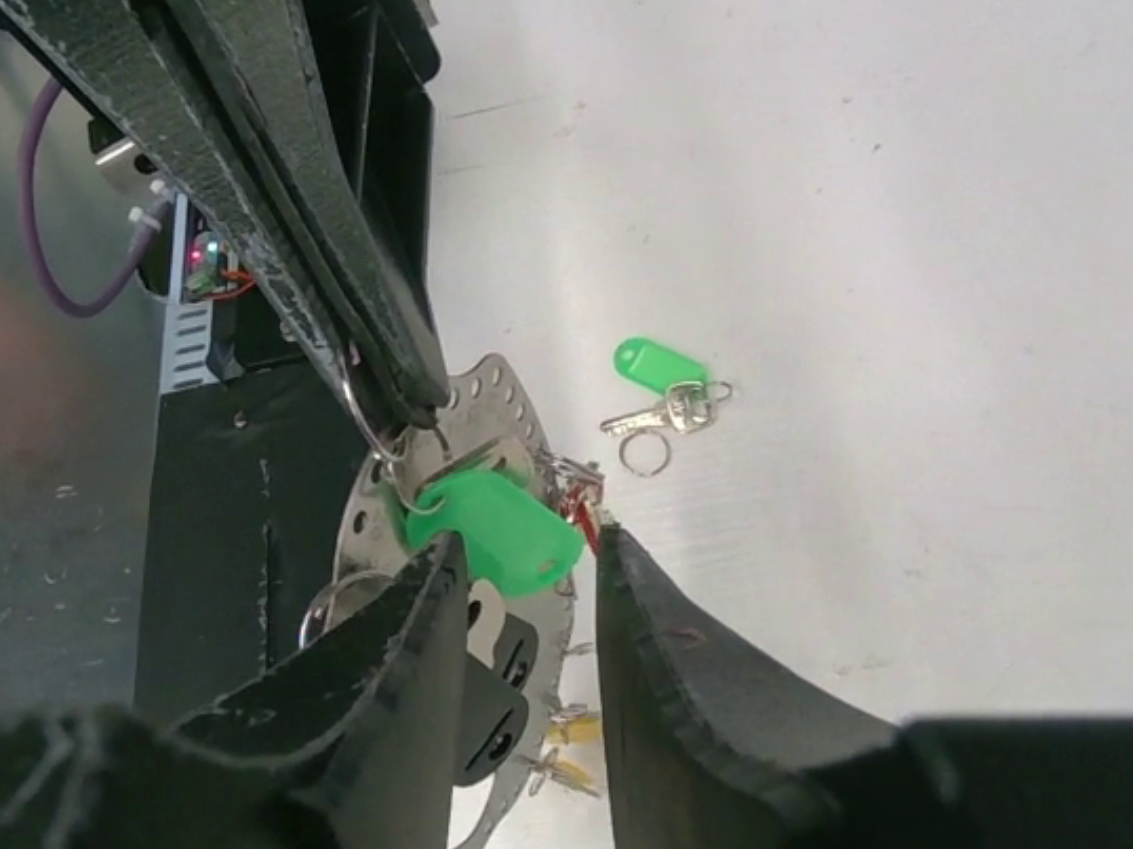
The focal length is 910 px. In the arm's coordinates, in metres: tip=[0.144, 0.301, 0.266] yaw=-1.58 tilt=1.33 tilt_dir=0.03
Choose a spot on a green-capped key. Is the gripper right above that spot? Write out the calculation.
Green-capped key: pixel (498, 525)
Spot straight below the gripper: (550, 579)
Offset right in the image ≈ -0.008 m
Offset up in the image ≈ 0.009 m
Image right, in the arm's axes = (cos(yaw), sin(yaw)) = (cos(-1.58), sin(-1.58)) = (-0.009, -1.000)
Image up, in the arm's axes = (-sin(yaw), cos(yaw)) = (1.000, -0.009)
Move = offset right × image right + offset up × image up = -0.008 × (-0.009, -1.000) + 0.009 × (1.000, -0.009) = (0.009, 0.008) m
New position = tip + move = (0.144, 0.301) + (0.009, 0.008) = (0.153, 0.309) m
Length of the move = √(0.009² + 0.008²) = 0.012 m
Lined up (within 0.02 m)? 0.012 < 0.02, so yes
